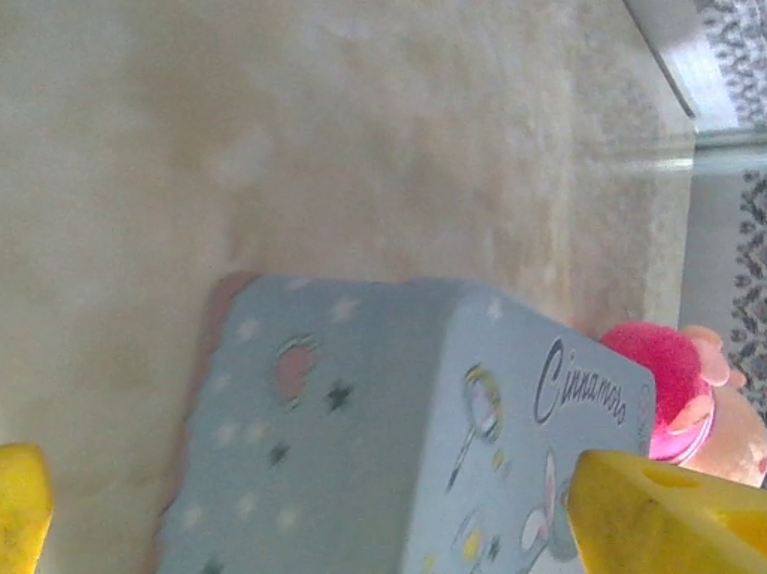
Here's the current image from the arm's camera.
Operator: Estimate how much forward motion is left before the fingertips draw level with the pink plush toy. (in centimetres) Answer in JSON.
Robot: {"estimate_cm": 21.4}
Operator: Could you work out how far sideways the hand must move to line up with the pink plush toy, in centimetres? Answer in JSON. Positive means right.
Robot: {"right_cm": 25.0}
